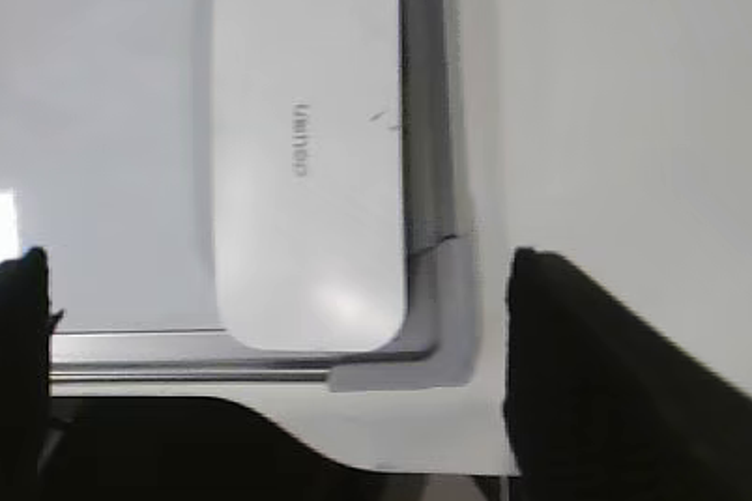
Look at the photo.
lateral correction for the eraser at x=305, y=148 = right
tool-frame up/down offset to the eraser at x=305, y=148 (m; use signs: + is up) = -0.06
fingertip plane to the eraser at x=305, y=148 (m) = 0.17
